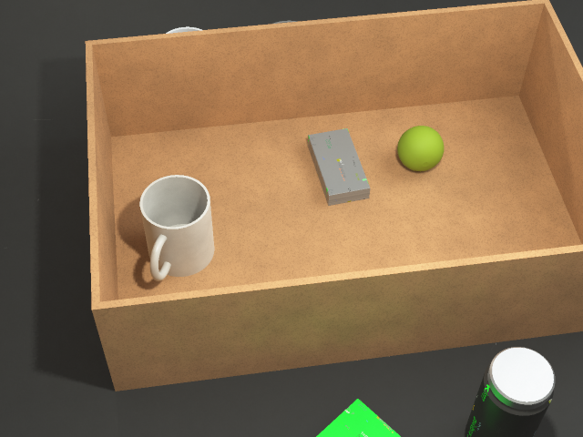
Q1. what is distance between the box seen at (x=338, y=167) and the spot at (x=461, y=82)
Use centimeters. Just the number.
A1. 23

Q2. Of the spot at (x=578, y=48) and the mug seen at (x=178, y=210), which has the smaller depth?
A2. mug seen at (x=178, y=210)

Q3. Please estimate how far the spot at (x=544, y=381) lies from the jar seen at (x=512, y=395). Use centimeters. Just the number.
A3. 4

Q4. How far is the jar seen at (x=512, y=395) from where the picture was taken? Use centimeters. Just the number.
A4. 90

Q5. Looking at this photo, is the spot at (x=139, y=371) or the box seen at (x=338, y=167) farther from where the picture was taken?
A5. box seen at (x=338, y=167)

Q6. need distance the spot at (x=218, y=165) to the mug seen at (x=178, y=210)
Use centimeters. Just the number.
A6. 12

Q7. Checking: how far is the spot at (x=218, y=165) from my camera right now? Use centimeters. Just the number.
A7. 127

